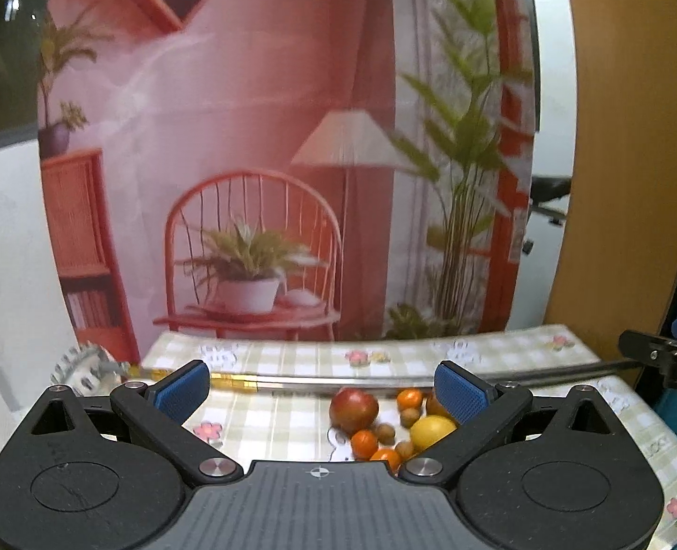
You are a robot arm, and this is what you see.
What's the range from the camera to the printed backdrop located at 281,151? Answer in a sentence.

The camera is 68.7 cm from the printed backdrop located at 281,151.

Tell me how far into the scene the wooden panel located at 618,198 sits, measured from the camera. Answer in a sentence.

That's 54.9 cm.

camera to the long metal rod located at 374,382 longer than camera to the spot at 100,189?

No

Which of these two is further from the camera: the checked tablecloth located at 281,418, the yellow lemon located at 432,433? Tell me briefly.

The checked tablecloth, I'd say.

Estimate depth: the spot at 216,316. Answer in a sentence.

I'd estimate 80.4 cm.

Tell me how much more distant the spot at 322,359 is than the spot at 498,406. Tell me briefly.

Something like 53.4 cm.

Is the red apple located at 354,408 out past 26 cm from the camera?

Yes

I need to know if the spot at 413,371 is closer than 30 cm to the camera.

No

